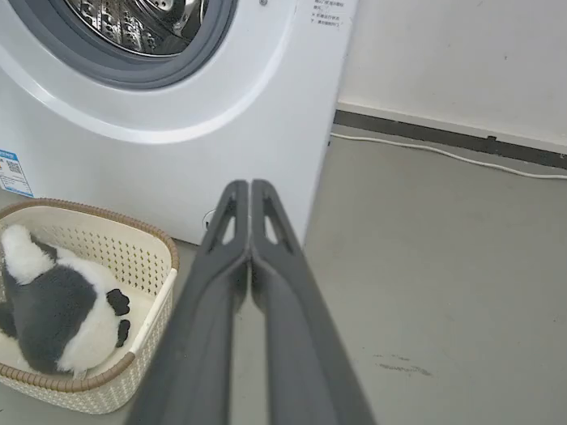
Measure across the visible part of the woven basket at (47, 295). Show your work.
Actual size ≈ 25.7 cm
Edges: (8, 385), (87, 206)
Size in pixels = sqrt((87 - 8)^2 + (385 - 206)^2) = 196 px
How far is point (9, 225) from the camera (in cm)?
59.2
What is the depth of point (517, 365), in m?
0.587
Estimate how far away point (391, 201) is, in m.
0.860
